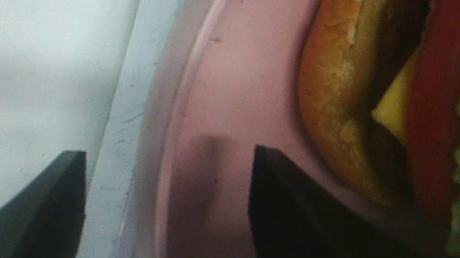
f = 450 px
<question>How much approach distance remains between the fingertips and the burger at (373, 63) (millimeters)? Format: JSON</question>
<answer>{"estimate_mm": 45}</answer>
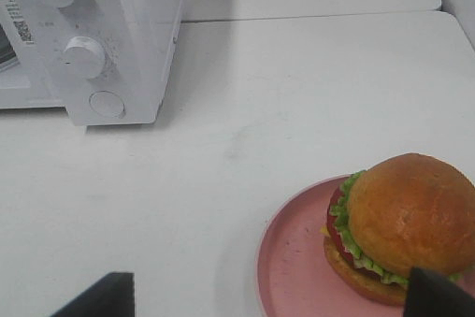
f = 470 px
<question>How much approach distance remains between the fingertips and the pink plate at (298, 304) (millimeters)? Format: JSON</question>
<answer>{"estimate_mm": 221}</answer>
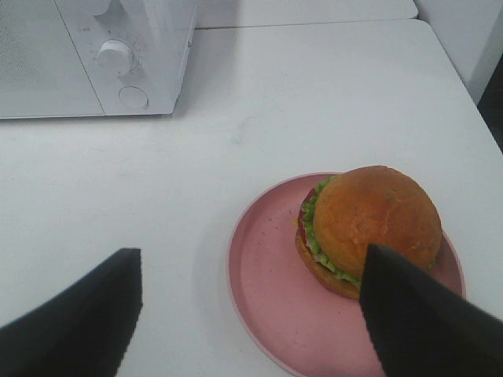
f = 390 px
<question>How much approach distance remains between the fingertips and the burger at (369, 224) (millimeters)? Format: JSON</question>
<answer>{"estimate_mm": 165}</answer>
